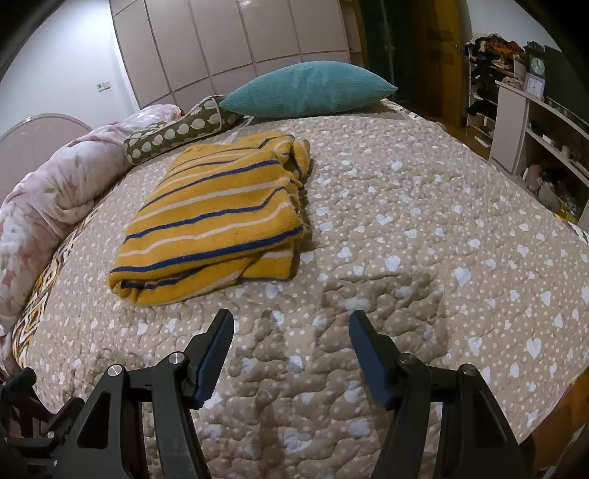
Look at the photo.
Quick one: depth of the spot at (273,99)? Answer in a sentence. The depth of the spot at (273,99) is 0.457 metres.
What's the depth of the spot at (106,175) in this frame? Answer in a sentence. From where the picture was taken, the spot at (106,175) is about 0.546 metres away.
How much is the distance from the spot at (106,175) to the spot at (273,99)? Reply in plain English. Straight-line distance, the spot at (106,175) to the spot at (273,99): 0.602 metres.
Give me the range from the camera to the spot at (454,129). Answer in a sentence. In this image, the depth of the spot at (454,129) is roughly 1.636 metres.
